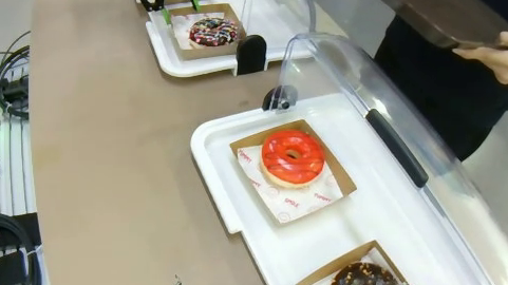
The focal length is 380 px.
Judging by the image, how wide do you think the red glazed donut located at [294, 159] is?
About 8.7 cm.
Camera-wise, the red glazed donut located at [294, 159] or the brown box located at [334, 266], which is closer?
The brown box.
